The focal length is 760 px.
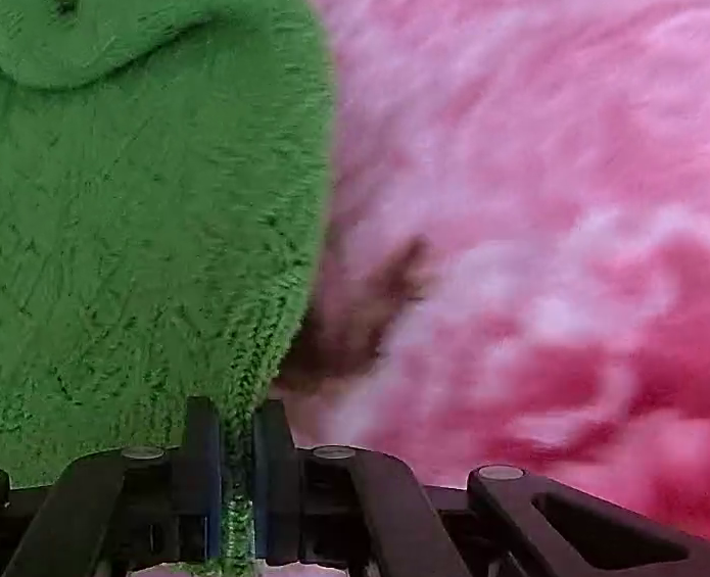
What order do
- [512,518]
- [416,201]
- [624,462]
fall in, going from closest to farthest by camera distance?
[512,518]
[624,462]
[416,201]

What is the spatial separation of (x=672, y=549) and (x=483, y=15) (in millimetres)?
230

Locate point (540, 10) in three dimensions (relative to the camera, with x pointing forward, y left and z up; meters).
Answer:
(0.254, -0.068, 0.096)

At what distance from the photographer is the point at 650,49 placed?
8.63 inches

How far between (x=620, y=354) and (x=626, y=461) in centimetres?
2.6

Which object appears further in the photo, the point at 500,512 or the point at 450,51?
the point at 450,51

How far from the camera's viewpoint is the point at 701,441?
0.529 ft

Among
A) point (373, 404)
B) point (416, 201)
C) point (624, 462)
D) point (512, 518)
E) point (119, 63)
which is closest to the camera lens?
point (512, 518)

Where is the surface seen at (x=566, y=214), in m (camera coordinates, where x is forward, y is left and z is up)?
(0.204, -0.058, 0.019)

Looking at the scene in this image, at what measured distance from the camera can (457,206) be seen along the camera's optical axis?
0.224 m

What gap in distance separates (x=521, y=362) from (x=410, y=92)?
0.115 meters

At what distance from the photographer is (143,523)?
0.091m

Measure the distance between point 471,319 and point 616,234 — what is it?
0.045 m

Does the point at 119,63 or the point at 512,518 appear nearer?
the point at 512,518

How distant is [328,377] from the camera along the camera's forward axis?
213 millimetres

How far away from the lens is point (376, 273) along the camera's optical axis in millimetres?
225

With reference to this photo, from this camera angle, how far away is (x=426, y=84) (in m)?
0.260

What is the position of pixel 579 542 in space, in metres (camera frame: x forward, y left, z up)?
(0.083, -0.027, -0.029)

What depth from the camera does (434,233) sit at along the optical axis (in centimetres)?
22.3

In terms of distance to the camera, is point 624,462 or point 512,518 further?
point 624,462

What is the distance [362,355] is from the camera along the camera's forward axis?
0.213 metres

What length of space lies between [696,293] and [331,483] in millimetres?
117

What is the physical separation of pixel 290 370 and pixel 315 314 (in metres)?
0.020
